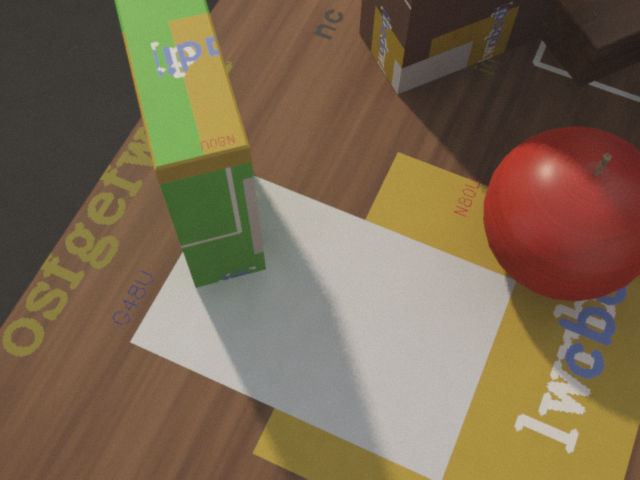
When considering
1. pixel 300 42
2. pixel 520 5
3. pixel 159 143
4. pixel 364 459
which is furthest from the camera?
pixel 300 42

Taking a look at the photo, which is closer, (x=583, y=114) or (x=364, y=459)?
(x=364, y=459)

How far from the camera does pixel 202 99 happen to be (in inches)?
9.39

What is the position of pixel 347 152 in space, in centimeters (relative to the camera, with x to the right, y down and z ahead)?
(1.2, -3.7, 33.5)

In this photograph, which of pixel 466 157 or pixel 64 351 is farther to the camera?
pixel 466 157

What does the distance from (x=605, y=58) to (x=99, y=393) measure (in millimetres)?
245

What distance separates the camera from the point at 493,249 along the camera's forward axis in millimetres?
289

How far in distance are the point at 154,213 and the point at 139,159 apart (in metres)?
0.027

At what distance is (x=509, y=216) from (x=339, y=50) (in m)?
0.128

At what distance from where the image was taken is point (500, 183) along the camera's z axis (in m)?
0.280

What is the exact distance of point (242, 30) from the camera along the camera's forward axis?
1.192 feet

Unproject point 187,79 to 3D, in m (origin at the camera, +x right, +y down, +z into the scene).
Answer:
(-0.040, -0.049, 0.242)

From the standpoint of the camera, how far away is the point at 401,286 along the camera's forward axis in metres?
0.309

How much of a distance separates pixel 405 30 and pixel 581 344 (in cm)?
13.8

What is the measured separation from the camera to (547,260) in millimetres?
268

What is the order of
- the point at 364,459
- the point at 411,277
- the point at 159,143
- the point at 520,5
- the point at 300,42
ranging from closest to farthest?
the point at 159,143 → the point at 364,459 → the point at 411,277 → the point at 520,5 → the point at 300,42

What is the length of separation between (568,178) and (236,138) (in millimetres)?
112

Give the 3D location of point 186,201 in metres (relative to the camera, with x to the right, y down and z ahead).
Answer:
(-0.042, -0.012, 0.248)

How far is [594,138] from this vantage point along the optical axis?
27.3cm

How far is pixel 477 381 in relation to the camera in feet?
0.959

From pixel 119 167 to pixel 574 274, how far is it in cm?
18.5

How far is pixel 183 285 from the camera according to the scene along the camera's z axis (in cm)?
30.8
